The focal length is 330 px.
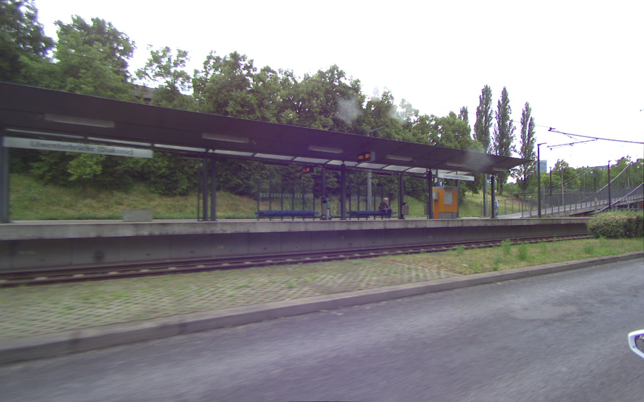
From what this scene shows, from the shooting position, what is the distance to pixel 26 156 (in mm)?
32421

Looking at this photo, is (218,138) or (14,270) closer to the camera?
(14,270)

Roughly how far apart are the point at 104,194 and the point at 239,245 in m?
22.1

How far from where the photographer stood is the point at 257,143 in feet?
42.2

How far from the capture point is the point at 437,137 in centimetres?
5781

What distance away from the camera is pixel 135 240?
9511 millimetres

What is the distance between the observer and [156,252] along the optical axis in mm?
9746

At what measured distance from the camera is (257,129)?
1173 cm

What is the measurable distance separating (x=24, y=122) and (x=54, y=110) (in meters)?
1.28

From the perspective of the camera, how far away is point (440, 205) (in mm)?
20443

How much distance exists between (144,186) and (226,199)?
7281 mm

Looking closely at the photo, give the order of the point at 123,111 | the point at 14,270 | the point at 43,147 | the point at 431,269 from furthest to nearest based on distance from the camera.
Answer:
the point at 43,147, the point at 123,111, the point at 14,270, the point at 431,269

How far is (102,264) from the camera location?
314 inches

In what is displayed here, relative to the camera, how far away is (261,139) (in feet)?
39.3

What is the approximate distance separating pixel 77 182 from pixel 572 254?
3255cm

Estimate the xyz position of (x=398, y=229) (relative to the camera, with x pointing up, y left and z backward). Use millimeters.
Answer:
(-1128, -3320, -14784)

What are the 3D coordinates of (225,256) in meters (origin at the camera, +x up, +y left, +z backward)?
(-1.64, 3.19, -10.62)

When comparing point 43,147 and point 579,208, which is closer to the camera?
point 43,147

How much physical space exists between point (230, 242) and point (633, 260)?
39.7ft

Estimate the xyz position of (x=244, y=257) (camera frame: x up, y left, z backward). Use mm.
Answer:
(-1509, 2350, -9673)

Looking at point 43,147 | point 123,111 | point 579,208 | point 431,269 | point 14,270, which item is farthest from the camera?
point 579,208

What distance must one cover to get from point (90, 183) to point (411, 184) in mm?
40945
